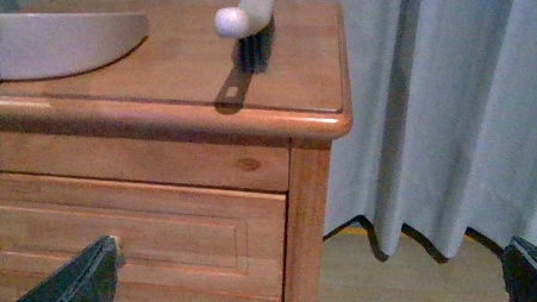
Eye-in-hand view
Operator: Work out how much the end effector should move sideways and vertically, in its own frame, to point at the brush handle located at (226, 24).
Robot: left 1.7in / down 1.4in
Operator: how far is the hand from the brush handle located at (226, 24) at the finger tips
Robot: 12.4in
